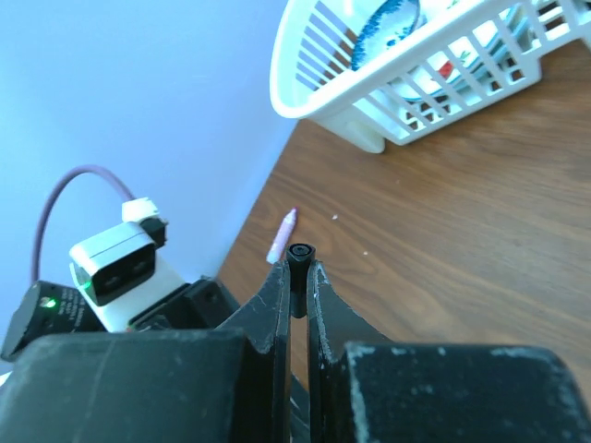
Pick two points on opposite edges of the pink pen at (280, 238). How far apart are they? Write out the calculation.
Physical span ≈ 10.1 cm
Edge pixels: (270, 263), (295, 208)
Apparent span = √((295 − 270)² + (263 − 208)²) = 60 px
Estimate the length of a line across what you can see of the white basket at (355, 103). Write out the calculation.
Physical span ≈ 31.0 cm
Edge pixels: (271, 76), (540, 76)
Apparent span = 540 − 271 = 269 px
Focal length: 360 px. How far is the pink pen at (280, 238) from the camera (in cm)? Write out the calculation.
Depth = focal length × physical span ÷ apparent span = 360 × 10.1 ÷ 60 = 60.6 cm
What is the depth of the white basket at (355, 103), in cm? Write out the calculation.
Depth = focal length × physical span ÷ apparent span = 360 × 31.0 ÷ 269 = 41.5 cm
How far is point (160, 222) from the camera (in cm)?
23.5
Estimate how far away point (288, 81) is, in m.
0.49
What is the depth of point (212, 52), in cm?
61.4
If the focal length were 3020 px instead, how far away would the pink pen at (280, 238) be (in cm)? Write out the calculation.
Depth = focal length × physical span ÷ apparent span = 3020 × 10.1 ÷ 60 = 508.4 cm
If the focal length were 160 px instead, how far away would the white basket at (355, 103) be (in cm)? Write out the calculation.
Depth = focal length × physical span ÷ apparent span = 160 × 31.0 ÷ 269 = 18.4 cm
